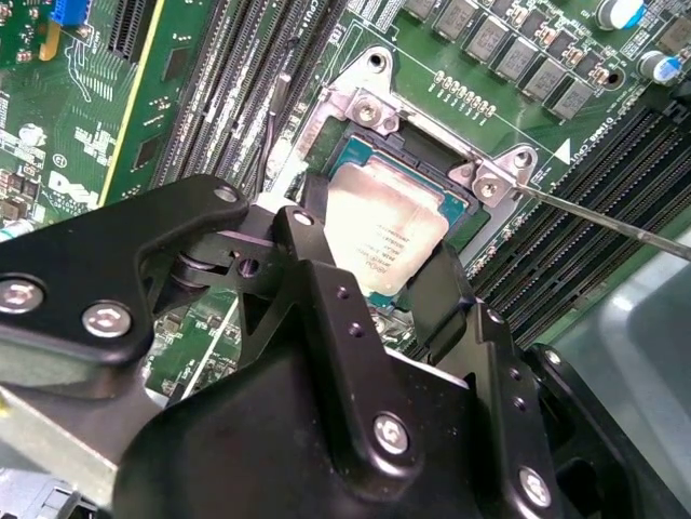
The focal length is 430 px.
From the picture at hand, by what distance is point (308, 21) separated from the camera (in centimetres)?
12.3

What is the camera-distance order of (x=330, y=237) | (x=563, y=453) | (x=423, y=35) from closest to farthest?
(x=563, y=453) → (x=423, y=35) → (x=330, y=237)

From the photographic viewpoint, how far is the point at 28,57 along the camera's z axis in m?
0.120

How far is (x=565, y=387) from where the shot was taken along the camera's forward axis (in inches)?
4.08

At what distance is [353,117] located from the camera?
0.436 ft

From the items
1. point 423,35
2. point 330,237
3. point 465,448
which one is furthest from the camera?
point 330,237

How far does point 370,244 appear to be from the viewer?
0.147 metres

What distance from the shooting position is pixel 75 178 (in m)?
0.159

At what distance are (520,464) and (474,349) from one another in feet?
0.120

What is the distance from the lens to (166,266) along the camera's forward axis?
0.088 m

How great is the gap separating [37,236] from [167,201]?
0.028 m

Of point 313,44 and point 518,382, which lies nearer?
point 518,382

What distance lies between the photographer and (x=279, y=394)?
0.066 metres

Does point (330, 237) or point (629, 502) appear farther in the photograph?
point (330, 237)

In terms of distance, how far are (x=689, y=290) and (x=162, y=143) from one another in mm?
179

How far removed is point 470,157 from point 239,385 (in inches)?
4.12

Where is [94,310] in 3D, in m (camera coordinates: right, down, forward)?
(-0.036, 0.008, 0.061)

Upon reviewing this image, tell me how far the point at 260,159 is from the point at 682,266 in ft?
0.489

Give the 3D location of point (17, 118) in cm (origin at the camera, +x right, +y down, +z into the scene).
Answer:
(-11.4, -4.9, 14.9)

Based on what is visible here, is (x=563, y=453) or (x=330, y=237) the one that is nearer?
(x=563, y=453)

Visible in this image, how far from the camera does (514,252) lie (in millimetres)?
154

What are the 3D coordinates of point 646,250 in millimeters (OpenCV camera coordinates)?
(107, -2, 150)

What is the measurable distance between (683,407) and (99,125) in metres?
0.204
